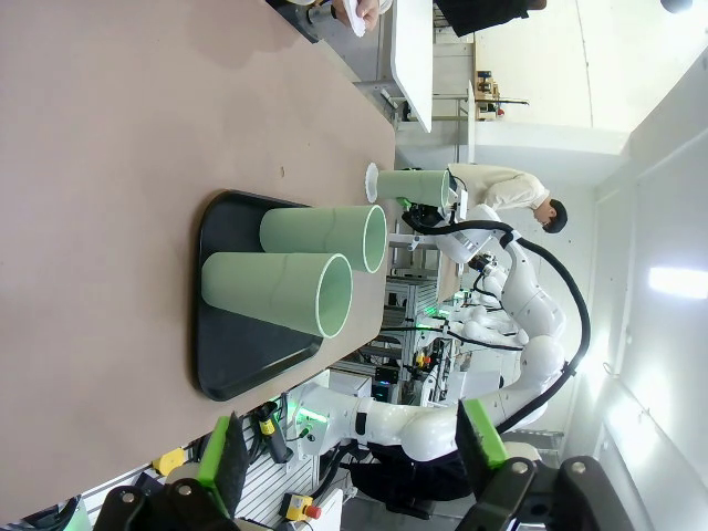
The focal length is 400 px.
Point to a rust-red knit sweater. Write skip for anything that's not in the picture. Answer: skip
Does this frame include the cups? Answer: yes
